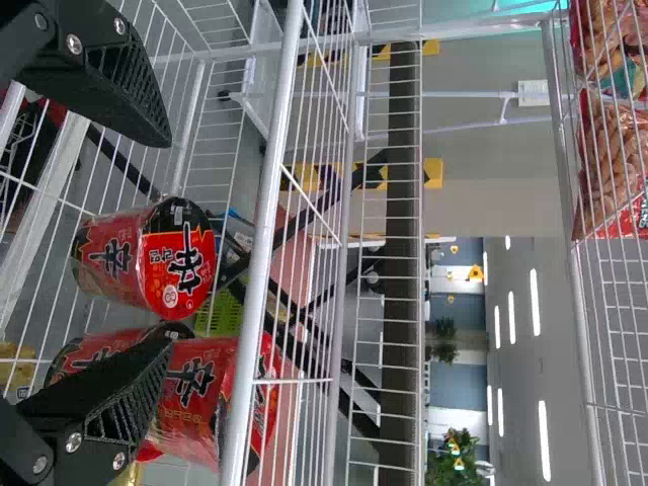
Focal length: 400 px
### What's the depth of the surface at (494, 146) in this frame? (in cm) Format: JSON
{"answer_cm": 157.1}

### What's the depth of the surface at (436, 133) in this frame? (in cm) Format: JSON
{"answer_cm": 165.6}

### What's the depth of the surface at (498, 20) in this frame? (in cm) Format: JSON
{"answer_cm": 56.0}

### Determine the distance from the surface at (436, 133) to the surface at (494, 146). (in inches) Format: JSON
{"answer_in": 9.2}

